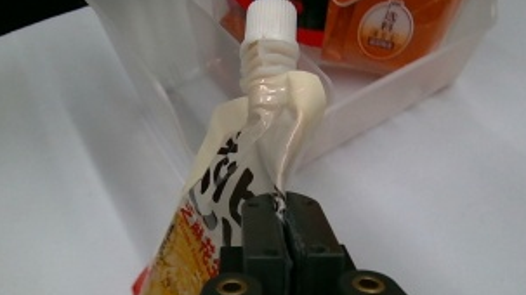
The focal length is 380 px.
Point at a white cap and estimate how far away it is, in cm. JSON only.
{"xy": [266, 16], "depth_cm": 13.6}
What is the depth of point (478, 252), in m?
0.210
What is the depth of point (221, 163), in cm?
14.3
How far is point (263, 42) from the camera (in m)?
0.133
